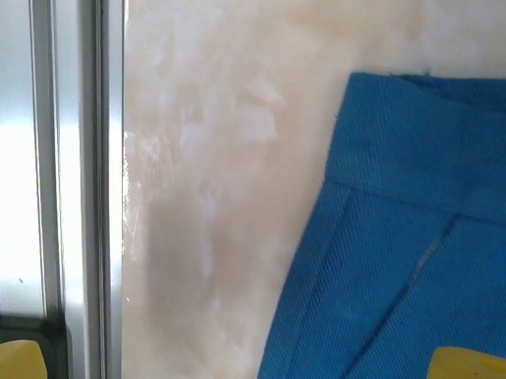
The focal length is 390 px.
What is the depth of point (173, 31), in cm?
14.5
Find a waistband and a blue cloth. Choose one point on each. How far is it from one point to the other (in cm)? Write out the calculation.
Waistband: at (464, 147), depth ≈ 14.6 cm
Blue cloth: at (424, 253), depth ≈ 15.5 cm
Difference in the image plane ≈ 4.3 cm
Depth difference = 15.5 - 14.6 = 0.9 cm
Total distance = sqrt(difference in the image plane^2 + depth difference^2) = sqrt(4.3^2 + 0.9^2) = 4.4 cm
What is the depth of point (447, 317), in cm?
15.9
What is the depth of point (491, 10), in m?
0.139
